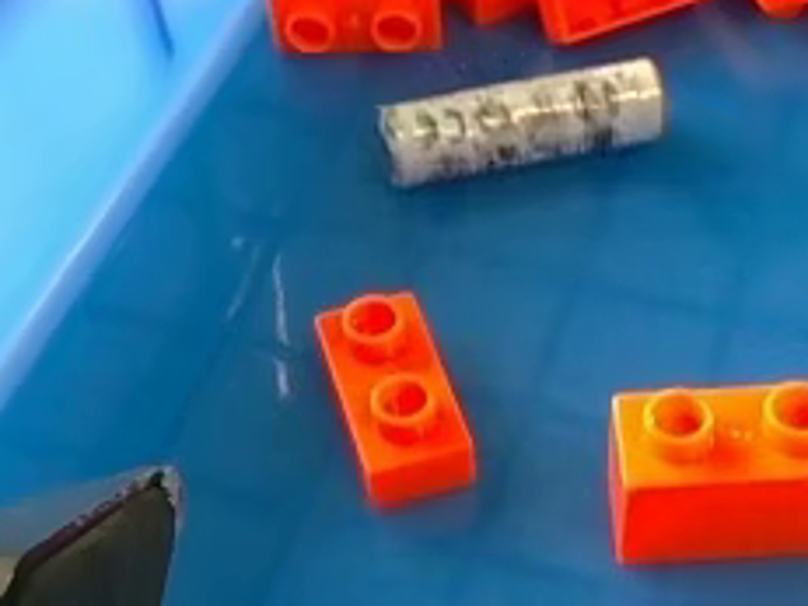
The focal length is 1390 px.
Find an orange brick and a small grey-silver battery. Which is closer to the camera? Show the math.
Orange brick: at (722, 471), depth: about 17.3 cm
Small grey-silver battery: at (505, 127), depth: about 22.3 cm
Compare the depths: 17.3 < 22.3
Closer to the camera: orange brick
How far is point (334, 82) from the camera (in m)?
0.244
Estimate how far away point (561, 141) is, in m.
0.226
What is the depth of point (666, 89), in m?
0.242
